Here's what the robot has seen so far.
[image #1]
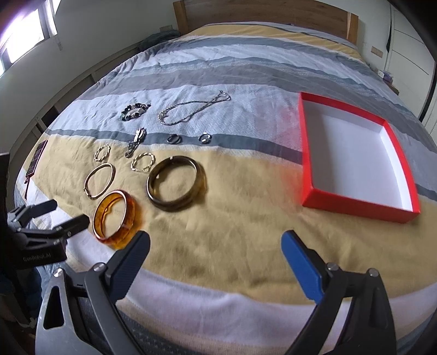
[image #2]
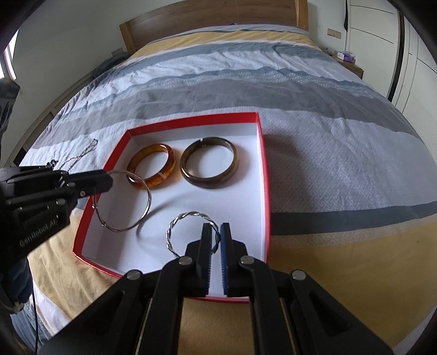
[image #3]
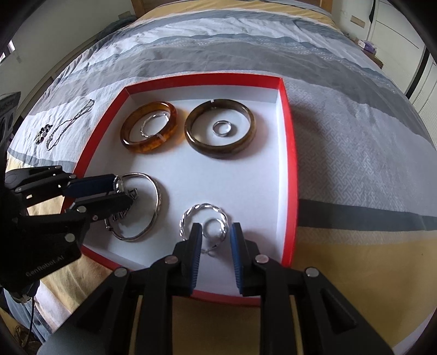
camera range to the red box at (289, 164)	4 inches.
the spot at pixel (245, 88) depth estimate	6 inches.
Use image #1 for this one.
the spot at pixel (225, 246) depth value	6 inches.
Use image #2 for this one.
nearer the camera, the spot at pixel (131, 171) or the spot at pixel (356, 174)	The spot at pixel (356, 174).
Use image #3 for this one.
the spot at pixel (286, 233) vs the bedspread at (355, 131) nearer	The spot at pixel (286, 233).
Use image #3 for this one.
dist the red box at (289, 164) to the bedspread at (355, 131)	5 inches.
